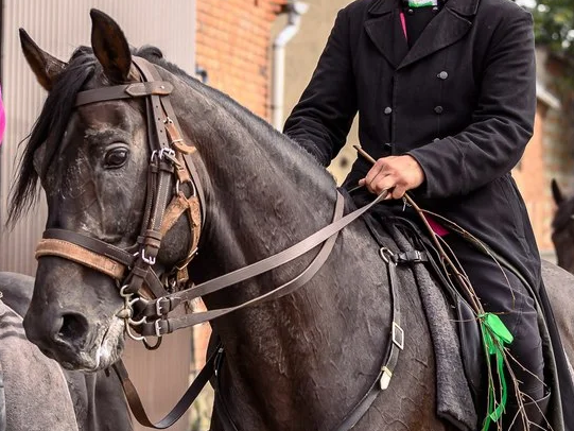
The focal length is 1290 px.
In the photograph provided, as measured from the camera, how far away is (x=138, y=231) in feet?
10.3

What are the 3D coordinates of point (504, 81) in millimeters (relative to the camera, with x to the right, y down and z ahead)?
(662, -408, 3920)

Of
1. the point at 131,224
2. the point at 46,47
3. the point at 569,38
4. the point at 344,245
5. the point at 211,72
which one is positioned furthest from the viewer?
the point at 569,38

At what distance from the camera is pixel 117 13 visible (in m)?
10.1

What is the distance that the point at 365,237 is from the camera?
3.84m

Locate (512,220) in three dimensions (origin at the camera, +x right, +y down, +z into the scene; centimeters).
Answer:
(72, 2, 413)

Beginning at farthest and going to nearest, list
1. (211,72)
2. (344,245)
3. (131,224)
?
(211,72) > (344,245) > (131,224)

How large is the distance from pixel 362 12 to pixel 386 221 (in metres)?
0.72

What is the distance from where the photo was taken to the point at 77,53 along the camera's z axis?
333cm

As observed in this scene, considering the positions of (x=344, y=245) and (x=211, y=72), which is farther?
(x=211, y=72)

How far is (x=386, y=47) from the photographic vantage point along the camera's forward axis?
4.09 meters

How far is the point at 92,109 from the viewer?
3184 millimetres

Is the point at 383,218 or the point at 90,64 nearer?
the point at 90,64

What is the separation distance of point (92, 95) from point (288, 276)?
74cm

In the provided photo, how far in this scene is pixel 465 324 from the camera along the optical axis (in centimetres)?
383

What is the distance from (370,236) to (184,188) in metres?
0.84

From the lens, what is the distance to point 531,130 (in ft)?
13.2

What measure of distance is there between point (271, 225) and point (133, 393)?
82 cm

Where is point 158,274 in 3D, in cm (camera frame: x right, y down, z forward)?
(-32, 15, 322)

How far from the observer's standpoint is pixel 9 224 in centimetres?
348

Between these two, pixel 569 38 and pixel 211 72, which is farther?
pixel 569 38

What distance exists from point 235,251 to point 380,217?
71cm

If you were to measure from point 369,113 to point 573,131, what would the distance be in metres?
23.4
